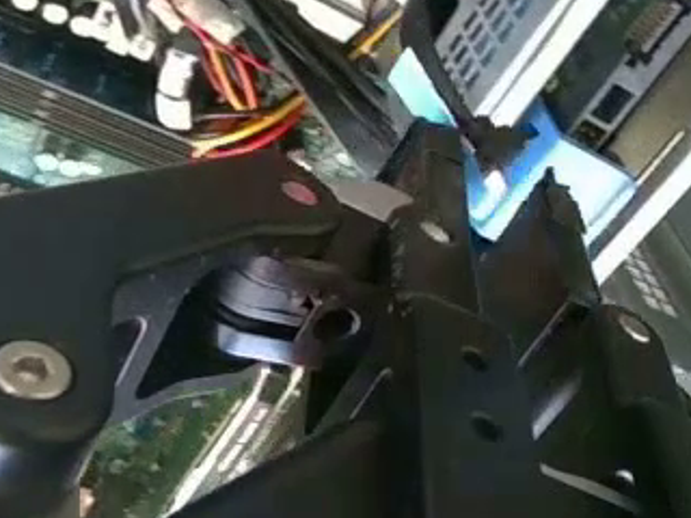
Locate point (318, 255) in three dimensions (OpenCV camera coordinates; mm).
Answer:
(-3, 0, 110)

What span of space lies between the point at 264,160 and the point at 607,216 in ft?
0.285

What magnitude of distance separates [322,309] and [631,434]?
0.040m

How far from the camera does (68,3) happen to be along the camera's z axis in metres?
0.270

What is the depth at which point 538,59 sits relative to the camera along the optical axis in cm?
16.2

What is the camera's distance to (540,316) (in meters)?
0.124

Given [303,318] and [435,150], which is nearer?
[303,318]

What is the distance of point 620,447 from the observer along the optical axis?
0.094 meters

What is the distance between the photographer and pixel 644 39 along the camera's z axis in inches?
6.15

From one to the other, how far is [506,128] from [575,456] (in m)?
0.080

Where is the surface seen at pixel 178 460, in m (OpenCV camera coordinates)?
(-0.063, 0.077, 0.335)

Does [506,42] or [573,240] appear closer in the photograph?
[573,240]

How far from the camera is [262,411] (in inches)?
12.09

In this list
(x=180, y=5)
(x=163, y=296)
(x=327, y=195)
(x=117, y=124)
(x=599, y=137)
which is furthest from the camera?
(x=117, y=124)

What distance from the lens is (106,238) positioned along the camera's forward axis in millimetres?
89

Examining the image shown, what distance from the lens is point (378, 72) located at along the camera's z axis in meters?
0.243

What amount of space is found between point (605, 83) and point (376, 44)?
0.318 feet

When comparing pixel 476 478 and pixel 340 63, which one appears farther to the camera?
pixel 340 63

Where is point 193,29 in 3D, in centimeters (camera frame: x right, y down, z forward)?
(-4.0, -6.1, 23.0)

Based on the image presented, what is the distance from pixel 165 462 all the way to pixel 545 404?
260mm

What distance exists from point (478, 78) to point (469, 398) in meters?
0.113

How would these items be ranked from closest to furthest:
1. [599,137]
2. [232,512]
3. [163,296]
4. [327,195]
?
[232,512] → [163,296] → [327,195] → [599,137]

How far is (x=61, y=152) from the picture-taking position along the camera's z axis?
31.2 cm
